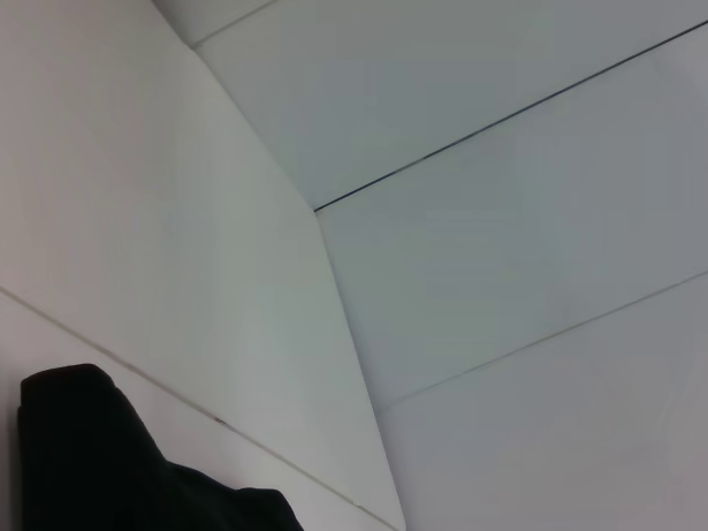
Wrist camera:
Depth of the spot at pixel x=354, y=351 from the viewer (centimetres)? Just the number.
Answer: 107.1
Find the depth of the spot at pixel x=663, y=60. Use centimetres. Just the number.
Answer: 111.3
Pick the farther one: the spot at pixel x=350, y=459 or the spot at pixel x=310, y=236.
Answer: spot at pixel x=310, y=236
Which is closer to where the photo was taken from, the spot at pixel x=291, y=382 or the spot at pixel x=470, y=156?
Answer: spot at pixel x=291, y=382
